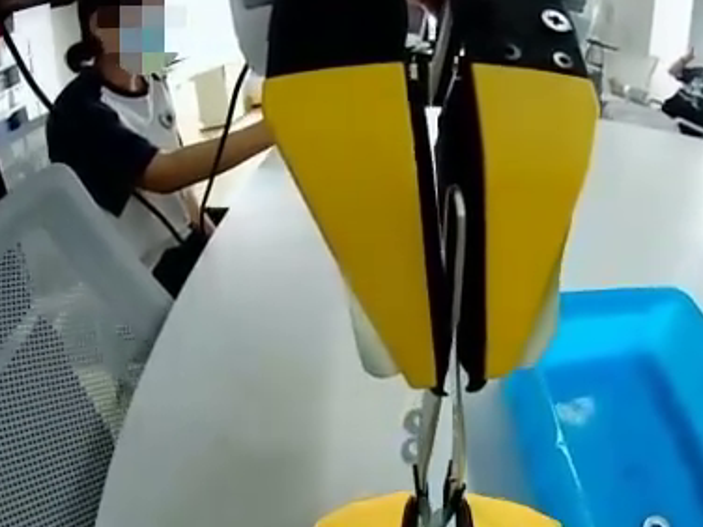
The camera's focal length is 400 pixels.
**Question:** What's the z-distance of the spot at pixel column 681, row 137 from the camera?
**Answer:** 629 mm.

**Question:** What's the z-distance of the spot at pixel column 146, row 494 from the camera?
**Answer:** 170 mm.

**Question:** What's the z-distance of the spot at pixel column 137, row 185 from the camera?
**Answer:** 601 mm.

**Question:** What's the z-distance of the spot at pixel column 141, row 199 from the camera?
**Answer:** 656 mm.

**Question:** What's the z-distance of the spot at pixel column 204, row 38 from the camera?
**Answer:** 3519 mm.

